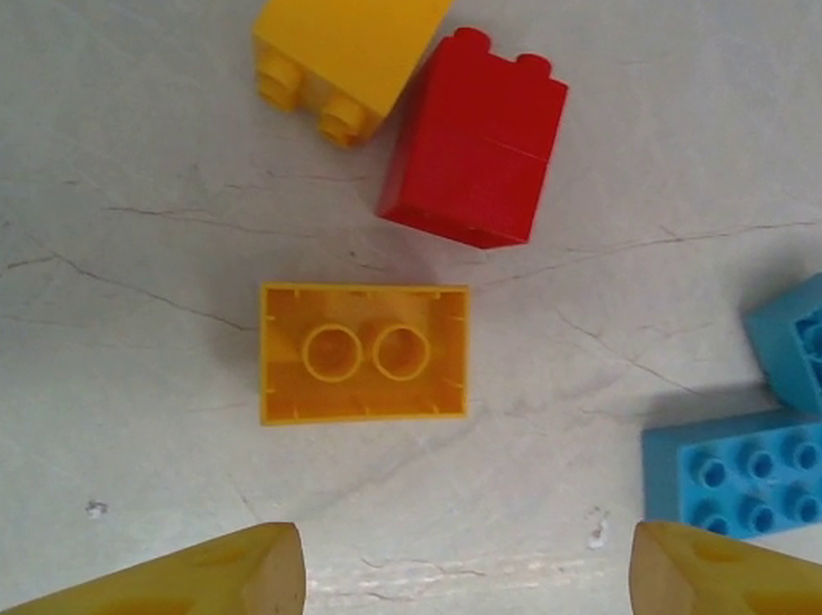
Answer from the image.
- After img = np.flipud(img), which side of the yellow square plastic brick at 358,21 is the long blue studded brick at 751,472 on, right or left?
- Right.
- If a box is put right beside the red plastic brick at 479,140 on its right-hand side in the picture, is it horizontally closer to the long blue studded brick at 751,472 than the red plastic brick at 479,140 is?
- Yes.
